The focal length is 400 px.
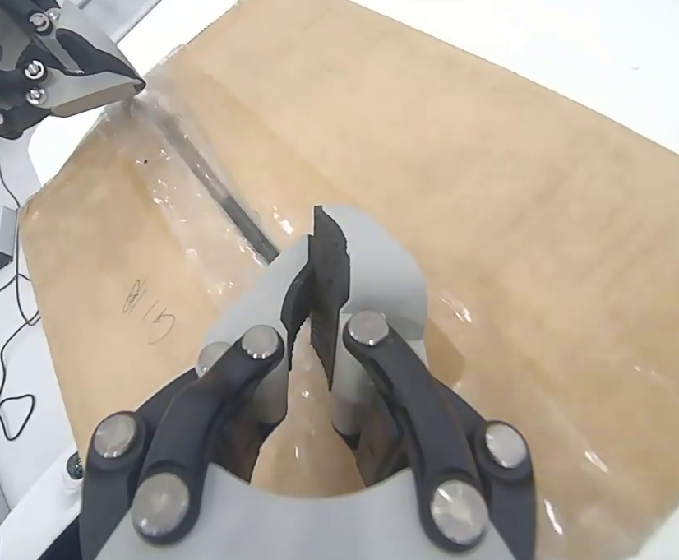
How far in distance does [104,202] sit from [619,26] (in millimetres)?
417

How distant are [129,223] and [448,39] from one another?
34.0 centimetres

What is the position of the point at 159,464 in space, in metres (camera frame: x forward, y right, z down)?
(0.065, -0.030, 0.030)

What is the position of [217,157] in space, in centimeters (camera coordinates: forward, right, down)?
(18.9, -6.3, -6.0)

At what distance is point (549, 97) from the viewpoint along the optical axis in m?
0.15

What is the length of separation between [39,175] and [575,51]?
2.242ft

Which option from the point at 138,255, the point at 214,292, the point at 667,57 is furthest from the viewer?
the point at 667,57

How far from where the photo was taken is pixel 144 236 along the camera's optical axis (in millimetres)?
196

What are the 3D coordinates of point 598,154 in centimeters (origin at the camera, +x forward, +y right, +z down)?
(13.9, 9.3, -4.5)

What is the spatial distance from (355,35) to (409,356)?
180 mm

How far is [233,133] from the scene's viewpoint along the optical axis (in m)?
0.19

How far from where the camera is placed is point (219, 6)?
1.713ft

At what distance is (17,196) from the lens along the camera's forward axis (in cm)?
152.4

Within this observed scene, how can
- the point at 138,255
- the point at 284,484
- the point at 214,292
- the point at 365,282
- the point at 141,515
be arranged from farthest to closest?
the point at 138,255 → the point at 214,292 → the point at 284,484 → the point at 365,282 → the point at 141,515

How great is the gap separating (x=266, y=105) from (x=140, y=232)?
0.304ft

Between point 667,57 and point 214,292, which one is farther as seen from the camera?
point 667,57

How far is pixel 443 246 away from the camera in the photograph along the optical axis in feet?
0.49

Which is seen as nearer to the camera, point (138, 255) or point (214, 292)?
point (214, 292)

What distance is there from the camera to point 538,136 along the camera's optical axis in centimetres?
14.8

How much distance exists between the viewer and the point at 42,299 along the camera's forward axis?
0.21m

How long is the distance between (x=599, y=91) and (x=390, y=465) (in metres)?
0.34

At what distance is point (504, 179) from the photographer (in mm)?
148

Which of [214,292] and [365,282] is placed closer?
[365,282]
